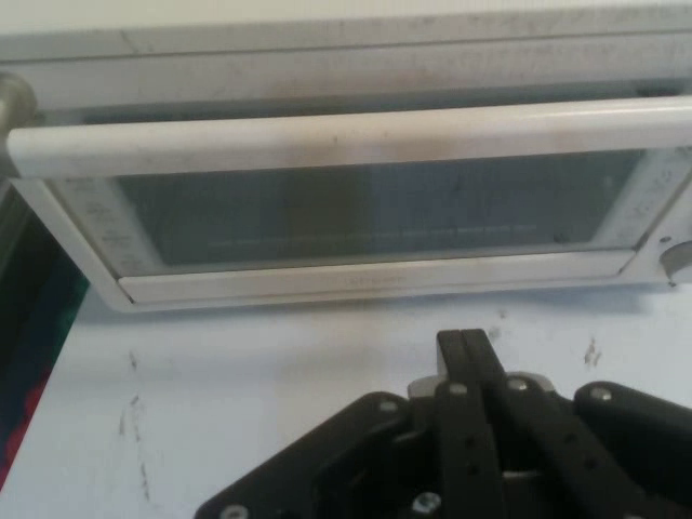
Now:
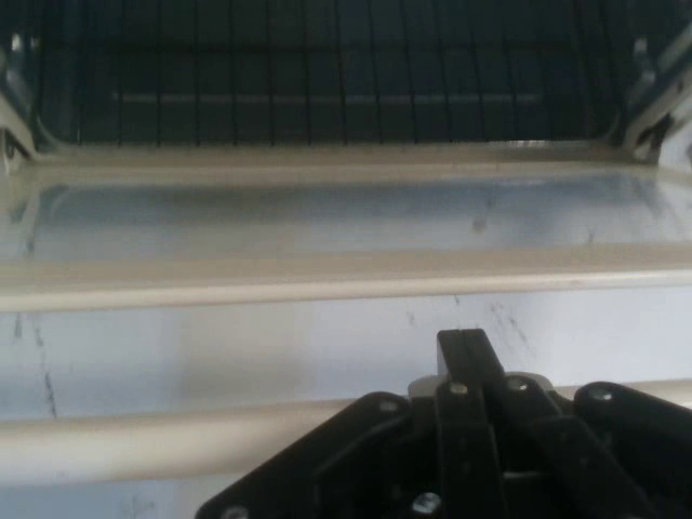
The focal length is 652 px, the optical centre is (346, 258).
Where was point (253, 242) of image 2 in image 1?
[305, 351]
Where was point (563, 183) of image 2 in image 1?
[562, 293]
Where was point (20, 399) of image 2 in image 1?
[122, 484]
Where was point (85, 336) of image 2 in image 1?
[173, 431]
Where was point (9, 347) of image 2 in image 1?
[115, 442]
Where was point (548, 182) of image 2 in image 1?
[549, 292]
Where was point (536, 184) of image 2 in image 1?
[539, 294]
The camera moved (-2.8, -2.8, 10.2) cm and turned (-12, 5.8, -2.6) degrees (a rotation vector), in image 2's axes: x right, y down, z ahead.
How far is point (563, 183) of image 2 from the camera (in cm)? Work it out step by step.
In image 1: (562, 293)
Lens distortion: small
With the camera's turn undone = (562, 293) rotated by (12, -5.8, 2.6) degrees = (494, 165)
Parallax in x = 494 - 563 = -69 px
Pixels from centre = 494 - 346 = 148 px
Depth = (focal length * move right - pixels from centre * move ahead) / parallax = (652 * (-2.8) - 148 * 10.2) / (-69) = (-1825.6 - 1509.6) / (-69) = -3335.2 / (-69) = 48.3 cm
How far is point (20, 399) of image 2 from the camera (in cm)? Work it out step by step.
In image 1: (122, 484)
Lens distortion: small
With the camera's turn undone = (122, 484) rotated by (12, -5.8, 2.6) degrees = (51, 334)
Parallax in y = 334 - 399 = -65 px
Pixels from centre = 334 - 258 = 76 px
Depth = (focal length * move down - pixels from centre * move ahead) / parallax = (652 * (-2.8) - 76 * 10.2) / (-65) = (-1825.6 - 775.2) / (-65) = -2600.8 / (-65) = 40.0 cm
